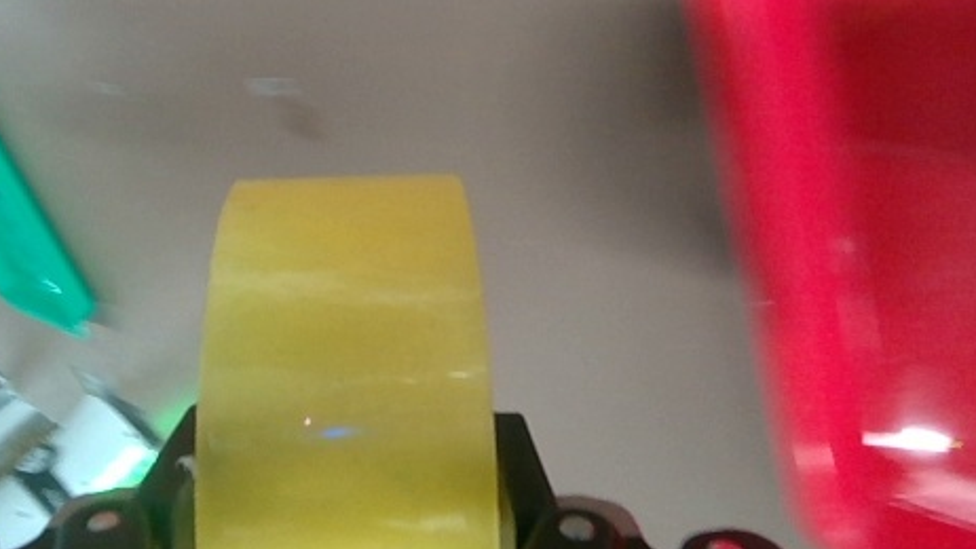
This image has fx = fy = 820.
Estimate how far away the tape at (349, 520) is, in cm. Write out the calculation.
True size: about 4.8 cm
Edge pixels: (199, 418), (491, 418)
Size in the image = 491 - 199 = 292 px
Depth = focal length * true size / size in the image = 820 * 4.8 / 292 = 13.5 cm
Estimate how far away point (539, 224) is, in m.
0.39
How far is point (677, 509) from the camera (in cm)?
43.7
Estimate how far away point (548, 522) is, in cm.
11.5
